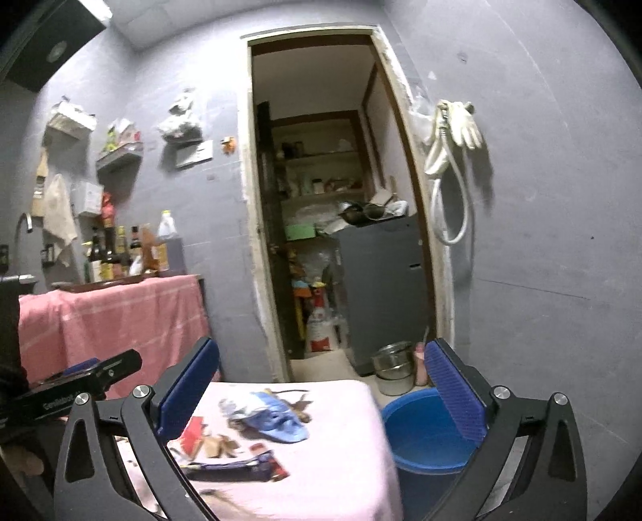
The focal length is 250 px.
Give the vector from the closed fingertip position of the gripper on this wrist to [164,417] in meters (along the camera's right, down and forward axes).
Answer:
(-0.052, 0.013, -0.071)

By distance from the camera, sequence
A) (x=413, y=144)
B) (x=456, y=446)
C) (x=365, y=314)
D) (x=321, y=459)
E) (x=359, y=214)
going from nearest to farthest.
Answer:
(x=321, y=459), (x=456, y=446), (x=413, y=144), (x=365, y=314), (x=359, y=214)

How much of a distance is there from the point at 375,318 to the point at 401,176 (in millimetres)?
972

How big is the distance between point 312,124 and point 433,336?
2133 mm

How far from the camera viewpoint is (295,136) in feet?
7.05

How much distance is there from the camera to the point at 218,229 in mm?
887

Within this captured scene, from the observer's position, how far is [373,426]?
0.31m

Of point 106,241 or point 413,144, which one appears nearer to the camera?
point 106,241

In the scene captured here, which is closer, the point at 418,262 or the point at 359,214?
the point at 418,262

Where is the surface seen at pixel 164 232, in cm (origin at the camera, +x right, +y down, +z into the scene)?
(-54.9, -12.4, 75.1)

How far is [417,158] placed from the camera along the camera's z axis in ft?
2.97

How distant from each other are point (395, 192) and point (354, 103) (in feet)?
3.47

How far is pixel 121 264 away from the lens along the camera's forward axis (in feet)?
2.38

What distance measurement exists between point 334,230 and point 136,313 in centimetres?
158.0

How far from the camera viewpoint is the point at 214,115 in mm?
858

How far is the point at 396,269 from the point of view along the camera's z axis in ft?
4.24

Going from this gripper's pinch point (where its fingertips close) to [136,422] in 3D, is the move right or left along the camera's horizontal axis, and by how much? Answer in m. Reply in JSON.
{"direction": "left", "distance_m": 0.056}

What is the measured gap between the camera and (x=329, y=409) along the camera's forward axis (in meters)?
0.38

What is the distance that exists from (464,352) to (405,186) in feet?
3.60

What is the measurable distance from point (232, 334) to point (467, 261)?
99.7 centimetres

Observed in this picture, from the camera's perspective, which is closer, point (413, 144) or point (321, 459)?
point (321, 459)

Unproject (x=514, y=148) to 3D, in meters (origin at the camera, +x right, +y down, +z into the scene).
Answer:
(0.575, -0.350, 0.486)

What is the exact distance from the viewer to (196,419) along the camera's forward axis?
32.7 centimetres

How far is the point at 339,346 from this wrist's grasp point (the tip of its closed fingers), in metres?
1.81

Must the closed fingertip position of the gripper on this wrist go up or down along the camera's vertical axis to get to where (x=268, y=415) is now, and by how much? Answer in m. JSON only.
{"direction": "down", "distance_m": 0.182}

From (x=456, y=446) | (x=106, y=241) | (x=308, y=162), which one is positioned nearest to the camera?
(x=456, y=446)

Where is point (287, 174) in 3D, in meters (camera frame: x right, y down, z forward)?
(-0.280, -0.848, 2.143)
